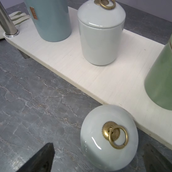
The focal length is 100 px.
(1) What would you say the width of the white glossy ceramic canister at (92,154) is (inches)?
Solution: 2.9 in.
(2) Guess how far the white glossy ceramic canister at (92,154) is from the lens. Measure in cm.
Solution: 12.2 cm.
